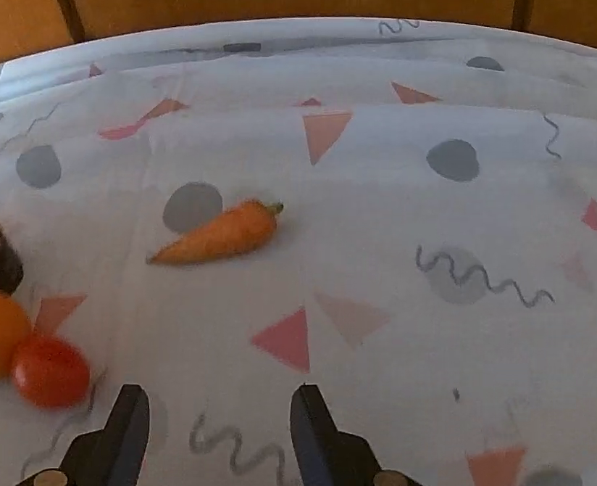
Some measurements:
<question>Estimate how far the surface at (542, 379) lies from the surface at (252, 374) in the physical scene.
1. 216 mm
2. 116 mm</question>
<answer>2. 116 mm</answer>
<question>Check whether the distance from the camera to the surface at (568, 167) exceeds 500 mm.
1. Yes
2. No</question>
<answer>2. No</answer>
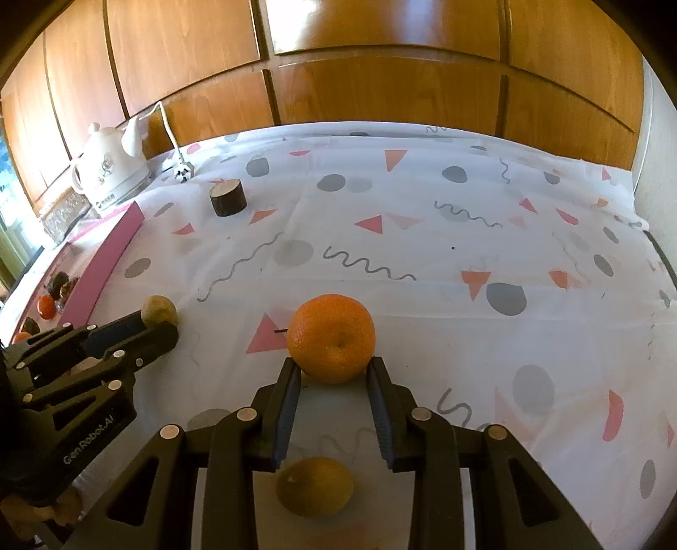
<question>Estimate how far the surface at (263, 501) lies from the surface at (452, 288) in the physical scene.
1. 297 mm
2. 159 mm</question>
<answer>2. 159 mm</answer>
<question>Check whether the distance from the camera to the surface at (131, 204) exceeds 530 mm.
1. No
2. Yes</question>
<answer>1. No</answer>
